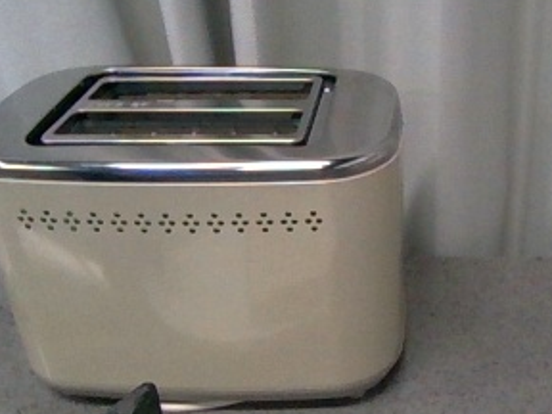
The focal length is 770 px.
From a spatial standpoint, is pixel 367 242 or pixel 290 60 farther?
pixel 290 60

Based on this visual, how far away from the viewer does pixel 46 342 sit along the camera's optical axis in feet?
1.630

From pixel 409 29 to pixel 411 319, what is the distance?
0.222 metres

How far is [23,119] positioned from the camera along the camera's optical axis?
47.8cm

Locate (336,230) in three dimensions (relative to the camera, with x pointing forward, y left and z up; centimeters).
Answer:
(42.4, -3.4, -1.3)

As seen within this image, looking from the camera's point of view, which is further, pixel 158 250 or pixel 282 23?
pixel 282 23

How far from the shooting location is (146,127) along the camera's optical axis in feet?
1.525

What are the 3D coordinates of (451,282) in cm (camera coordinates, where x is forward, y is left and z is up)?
(60.9, -14.3, -6.2)

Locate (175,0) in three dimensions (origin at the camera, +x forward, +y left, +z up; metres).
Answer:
(0.588, 0.072, 0.152)

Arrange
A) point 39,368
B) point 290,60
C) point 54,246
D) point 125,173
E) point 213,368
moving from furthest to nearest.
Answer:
point 290,60 → point 39,368 → point 213,368 → point 54,246 → point 125,173

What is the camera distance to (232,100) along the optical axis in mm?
492

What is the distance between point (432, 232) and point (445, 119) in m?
0.108

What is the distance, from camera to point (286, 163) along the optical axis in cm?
40.7

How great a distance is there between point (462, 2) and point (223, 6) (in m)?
0.189

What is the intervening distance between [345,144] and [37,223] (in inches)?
6.90

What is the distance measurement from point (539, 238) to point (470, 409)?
0.244 meters

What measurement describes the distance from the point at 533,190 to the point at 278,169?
332mm

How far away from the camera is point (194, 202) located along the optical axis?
16.53 inches

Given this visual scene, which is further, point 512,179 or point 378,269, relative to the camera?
point 512,179

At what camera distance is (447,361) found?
525 millimetres

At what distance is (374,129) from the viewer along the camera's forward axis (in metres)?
0.440

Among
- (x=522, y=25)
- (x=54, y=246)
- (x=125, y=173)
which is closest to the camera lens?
(x=125, y=173)

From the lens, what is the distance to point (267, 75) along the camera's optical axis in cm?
52.0
